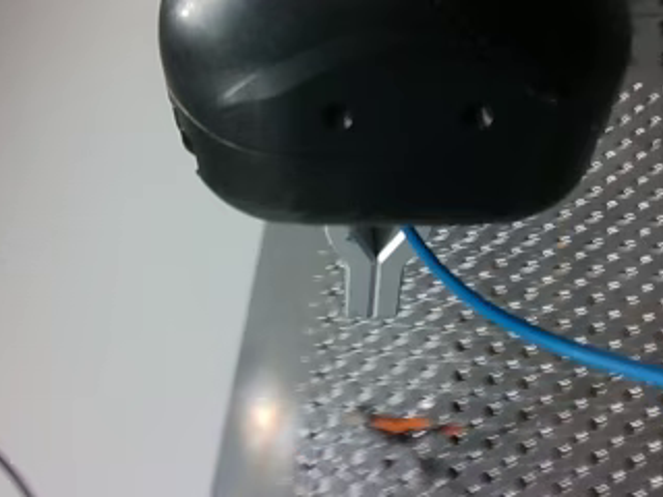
> How far away does the spot at pixel (x=630, y=456) sit from the point where this was shot? Report lengths in centimetres. Roughly is fine. Say it as you would aloud.
thirty-seven centimetres
> From this vantage point, how far off is the spot at pixel (x=117, y=284)? Report lengths in centimetres. Roughly is fine. Say it as you would aloud.
forty-nine centimetres
> Estimate how far the spot at pixel (x=11, y=195) lies from the spot at pixel (x=597, y=235) in the physical scene. Report lengths in centimetres. Roughly is fine. Say it as you would aloud.
forty-seven centimetres
> Looking at this photo, what's the depth of the spot at pixel (x=239, y=218)? Report lengths in centimetres. Roughly is fine. Say it as you would aloud.
forty-nine centimetres
> Guess how far the spot at pixel (x=593, y=220) is from the lens. Report lengths in centimetres. Roughly is fine. Say it as you would aloud.
forty-three centimetres
> The spot at pixel (x=11, y=195) or the spot at pixel (x=597, y=235): which one is farther away from the camera?
the spot at pixel (x=11, y=195)
